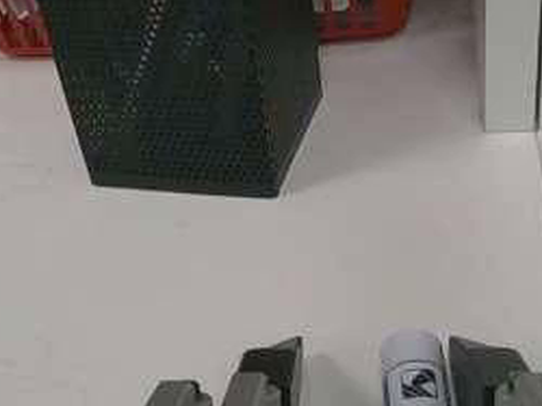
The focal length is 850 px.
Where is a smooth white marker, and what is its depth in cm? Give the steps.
Pixel: (410, 387)
Opposite edges: (382, 389), (447, 384)
Apparent span = sqrt((447 - 382)^2 + (389 - 384)^2) = 65 px
True span ≈ 1.6 cm
Depth = focal length * true span / apparent span = 850 * 1.6 / 65 = 20.9 cm
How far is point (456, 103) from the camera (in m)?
0.34
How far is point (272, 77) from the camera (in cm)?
28.4
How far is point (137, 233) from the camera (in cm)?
28.8
